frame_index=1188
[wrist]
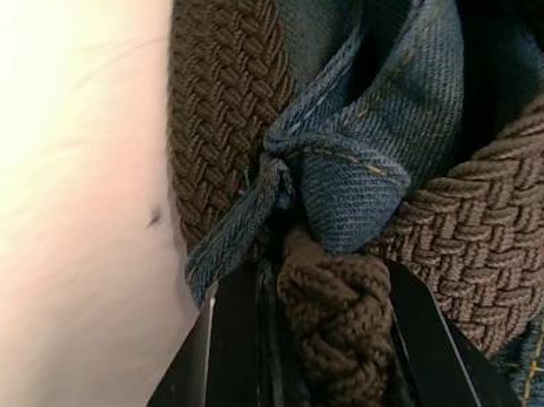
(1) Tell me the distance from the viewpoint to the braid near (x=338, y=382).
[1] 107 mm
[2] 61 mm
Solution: [2] 61 mm
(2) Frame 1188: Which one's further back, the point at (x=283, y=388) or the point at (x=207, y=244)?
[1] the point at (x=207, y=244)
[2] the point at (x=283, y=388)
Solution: [1] the point at (x=207, y=244)
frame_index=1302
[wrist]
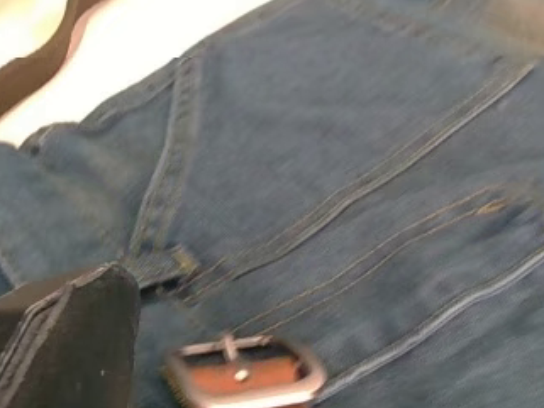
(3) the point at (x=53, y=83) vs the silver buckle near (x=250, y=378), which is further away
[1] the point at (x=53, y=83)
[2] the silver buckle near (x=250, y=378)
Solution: [1] the point at (x=53, y=83)
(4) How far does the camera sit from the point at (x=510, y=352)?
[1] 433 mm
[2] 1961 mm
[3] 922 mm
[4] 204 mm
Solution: [4] 204 mm
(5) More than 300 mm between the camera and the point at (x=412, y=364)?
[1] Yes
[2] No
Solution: [2] No
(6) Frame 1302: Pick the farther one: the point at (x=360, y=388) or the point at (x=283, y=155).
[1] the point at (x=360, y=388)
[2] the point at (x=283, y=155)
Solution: [2] the point at (x=283, y=155)
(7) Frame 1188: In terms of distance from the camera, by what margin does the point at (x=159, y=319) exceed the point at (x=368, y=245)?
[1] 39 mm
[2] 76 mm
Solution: [1] 39 mm
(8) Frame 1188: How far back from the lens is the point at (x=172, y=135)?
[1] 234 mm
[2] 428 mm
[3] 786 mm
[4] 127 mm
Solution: [4] 127 mm
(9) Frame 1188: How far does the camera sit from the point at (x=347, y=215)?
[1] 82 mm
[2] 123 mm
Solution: [1] 82 mm
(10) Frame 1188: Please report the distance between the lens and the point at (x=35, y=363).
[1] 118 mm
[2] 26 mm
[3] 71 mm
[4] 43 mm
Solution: [1] 118 mm
